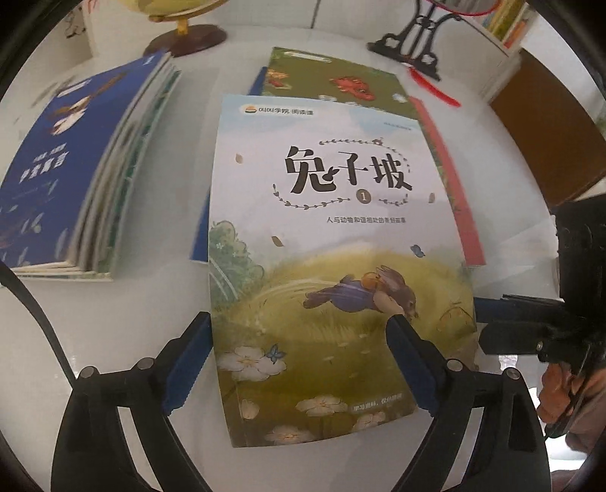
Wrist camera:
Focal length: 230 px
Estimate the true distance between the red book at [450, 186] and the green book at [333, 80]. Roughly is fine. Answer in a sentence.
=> The distance of the red book at [450, 186] from the green book at [333, 80] is about 6 in.
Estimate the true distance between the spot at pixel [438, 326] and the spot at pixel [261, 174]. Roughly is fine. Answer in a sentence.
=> The distance of the spot at pixel [438, 326] from the spot at pixel [261, 174] is about 6 in.
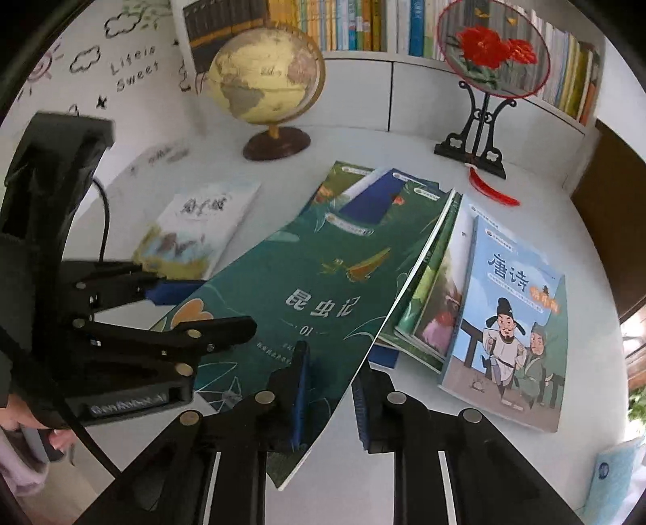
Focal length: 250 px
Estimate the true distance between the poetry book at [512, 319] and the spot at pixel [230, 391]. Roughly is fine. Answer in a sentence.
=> The distance of the poetry book at [512, 319] from the spot at pixel [230, 391] is about 10 in.
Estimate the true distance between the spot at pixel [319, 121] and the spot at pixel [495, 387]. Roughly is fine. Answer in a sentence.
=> The distance of the spot at pixel [319, 121] from the spot at pixel [495, 387] is about 23 in.
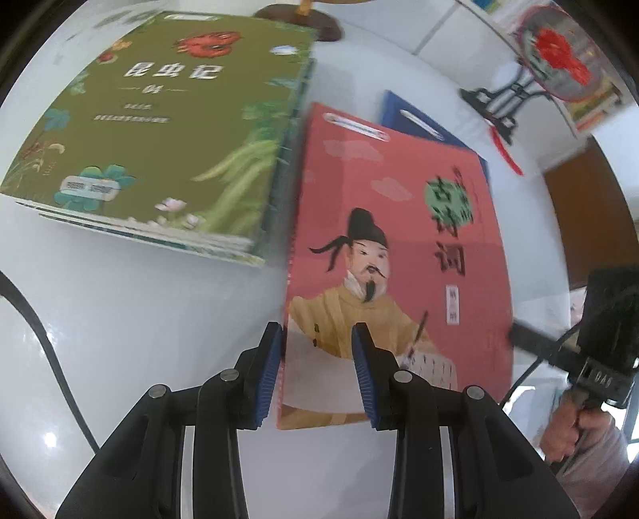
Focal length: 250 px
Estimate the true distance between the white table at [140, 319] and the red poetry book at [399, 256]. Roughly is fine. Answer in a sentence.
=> The distance of the white table at [140, 319] from the red poetry book at [399, 256] is about 6 in.
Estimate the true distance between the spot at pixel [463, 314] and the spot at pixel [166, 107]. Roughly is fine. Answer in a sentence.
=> The distance of the spot at pixel [463, 314] from the spot at pixel [166, 107] is about 9 in.
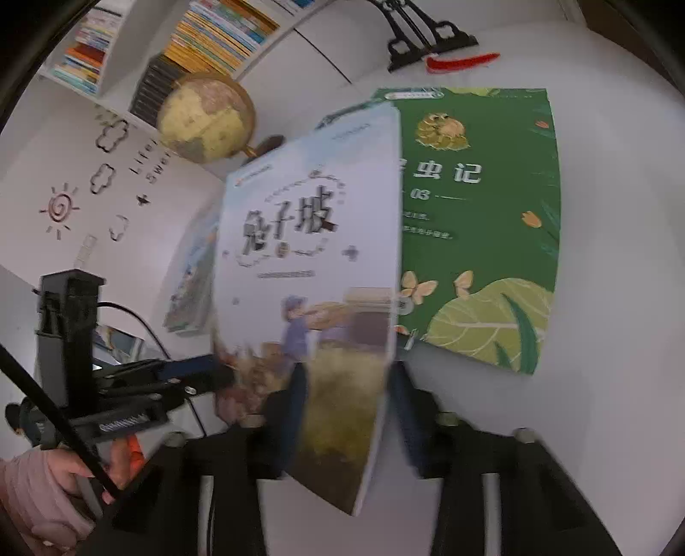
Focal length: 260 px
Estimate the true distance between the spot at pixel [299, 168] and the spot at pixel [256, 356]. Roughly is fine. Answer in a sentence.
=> The distance of the spot at pixel [299, 168] from the spot at pixel [256, 356] is about 5 in.
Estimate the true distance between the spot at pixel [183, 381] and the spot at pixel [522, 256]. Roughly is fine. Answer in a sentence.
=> The distance of the spot at pixel [183, 381] from the spot at pixel [522, 256] is about 8 in.
